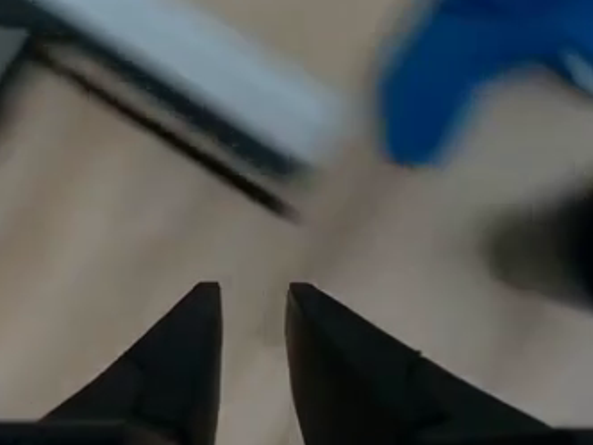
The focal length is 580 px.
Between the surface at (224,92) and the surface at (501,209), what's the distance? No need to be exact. The distance from the surface at (224,92) to the surface at (501,209) is 9 inches.
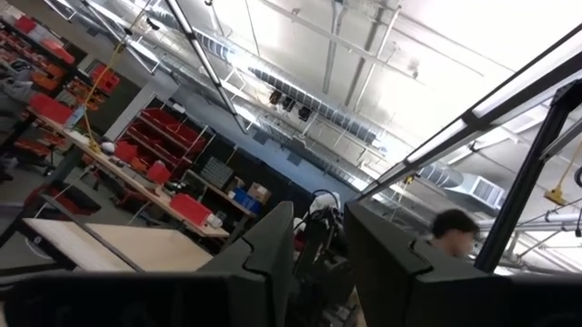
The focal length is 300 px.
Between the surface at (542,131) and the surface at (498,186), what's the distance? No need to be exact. The distance from the surface at (542,131) to the surface at (498,186) is 119 inches.
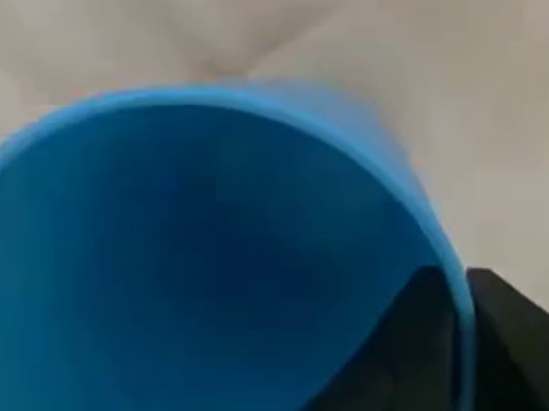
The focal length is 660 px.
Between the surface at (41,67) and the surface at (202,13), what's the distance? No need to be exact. The distance from the surface at (41,67) to the surface at (202,13) is 2 inches.
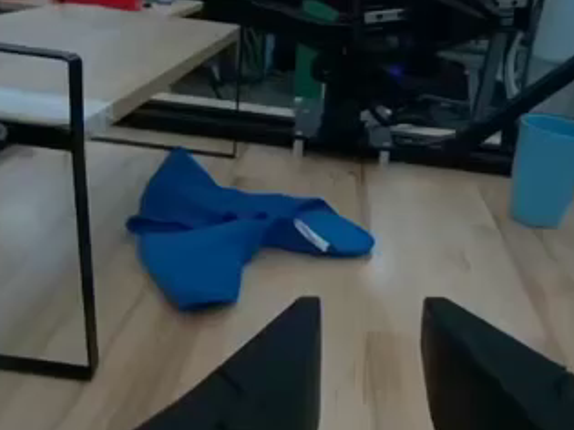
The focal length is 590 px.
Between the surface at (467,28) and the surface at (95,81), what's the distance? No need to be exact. The distance from the surface at (467,28) to the surface at (95,81) is 13 inches.
